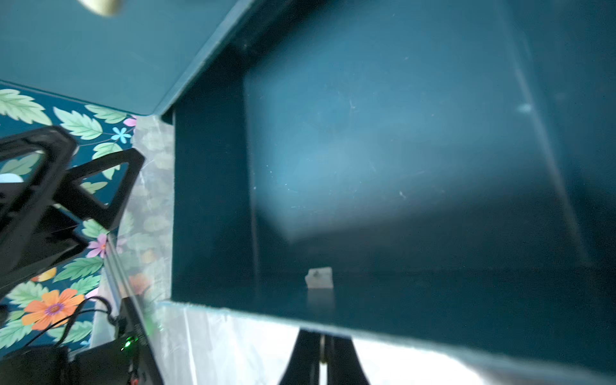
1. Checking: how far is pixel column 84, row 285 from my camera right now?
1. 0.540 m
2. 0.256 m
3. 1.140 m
1
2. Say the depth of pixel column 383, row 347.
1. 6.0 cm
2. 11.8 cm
2
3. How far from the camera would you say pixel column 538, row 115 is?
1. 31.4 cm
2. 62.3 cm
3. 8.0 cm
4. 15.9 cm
3
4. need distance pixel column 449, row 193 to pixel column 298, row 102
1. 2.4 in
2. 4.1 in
2
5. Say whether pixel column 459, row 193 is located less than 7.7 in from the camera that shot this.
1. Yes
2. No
1
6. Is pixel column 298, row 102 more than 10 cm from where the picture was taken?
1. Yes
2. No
1
